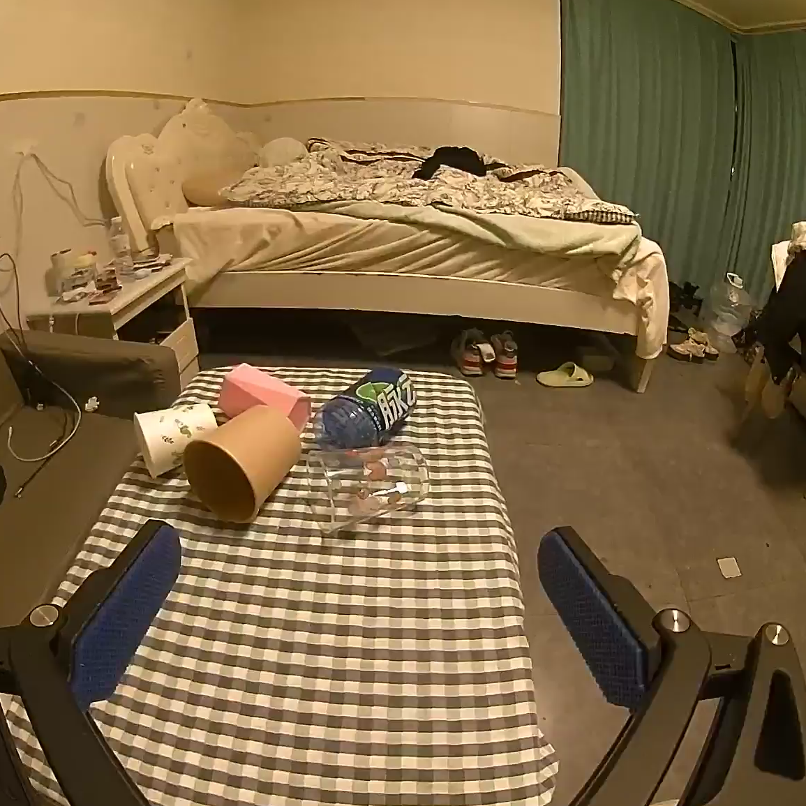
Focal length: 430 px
(1) Would panning the wrist camera slightly right bring the brown paper cup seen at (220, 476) nearer the image centre?
1: no
2: yes
Solution: 1
(2) If this photo were printed as a transparency, would the brown paper cup appear on the right or left when viewed face-down?
1: right
2: left
Solution: 1
(3) If the picture stays fixed, which way must the frame move to put the pink box seen at (247, 388) in the centre, right or left?
1: right
2: left
Solution: 2
(4) Someone directly behind the camera, looking where it looks, wants to face the pink box seen at (247, 388). Should they turn left or right?
1: right
2: left
Solution: 2
